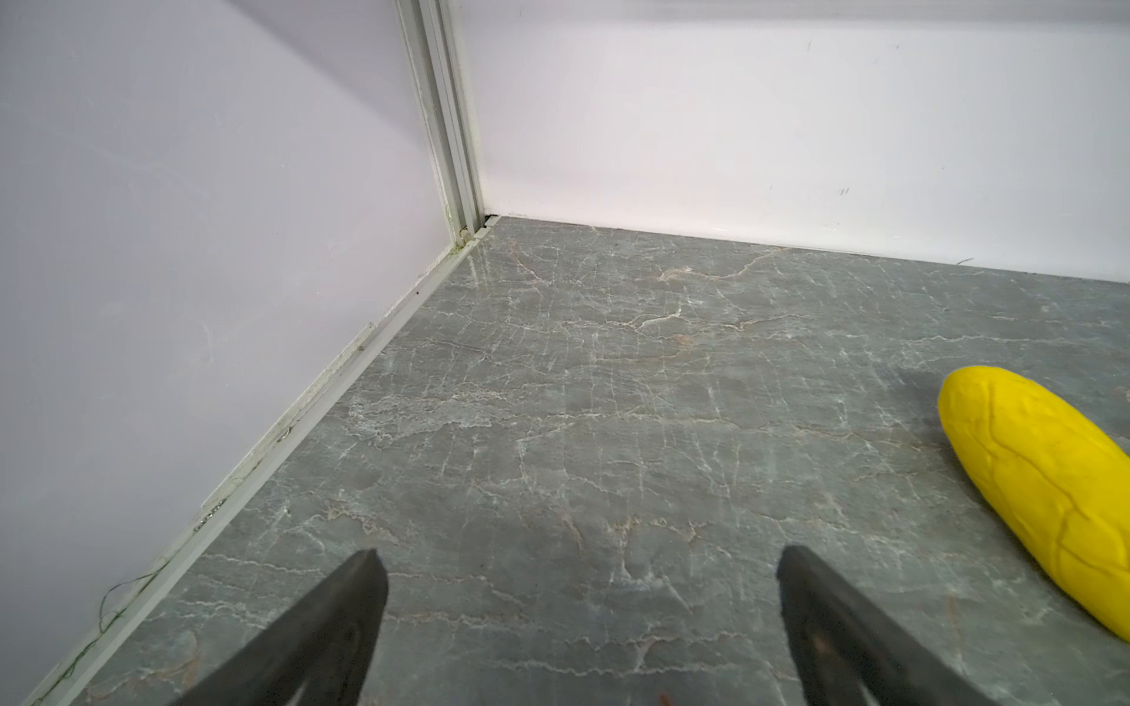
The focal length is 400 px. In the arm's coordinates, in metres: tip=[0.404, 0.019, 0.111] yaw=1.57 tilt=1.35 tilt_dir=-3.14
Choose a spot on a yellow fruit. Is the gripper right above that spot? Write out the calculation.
Yellow fruit: at (1042, 479)
Where the gripper would land: (574, 691)
Error right in the image ≈ 0.208 m
Error up in the image ≈ 0.056 m
Image right, in the arm's axes = (cos(yaw), sin(yaw)) = (cos(1.57), sin(1.57)) = (0.001, 1.000)
Image up, in the arm's axes = (-sin(yaw), cos(yaw)) = (-1.000, 0.001)
Move = error right × image right + error up × image up = 0.208 × (0.001, 1.000) + 0.056 × (-1.000, 0.001) = (-0.056, 0.208) m
Target = tip + move = (0.404, 0.019) + (-0.056, 0.208) = (0.348, 0.227) m
Distance to move = √((-0.056)² + 0.208²) = 0.215 m
Lined up (within 0.02 m)? 0.215 ≥ 0.02, so no
